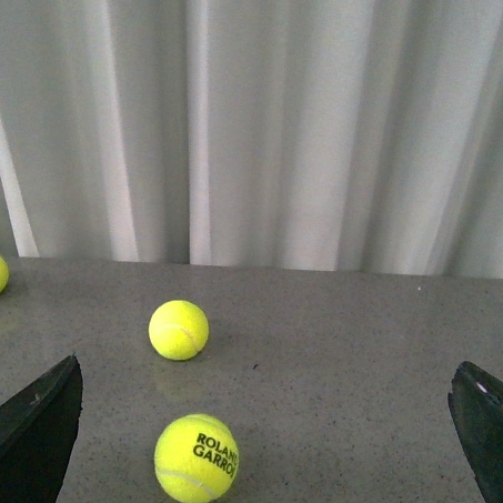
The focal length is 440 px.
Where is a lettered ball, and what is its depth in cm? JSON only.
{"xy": [195, 458], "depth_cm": 31.9}
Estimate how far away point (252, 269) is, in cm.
69.9
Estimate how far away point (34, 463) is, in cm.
8.0
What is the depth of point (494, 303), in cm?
62.7
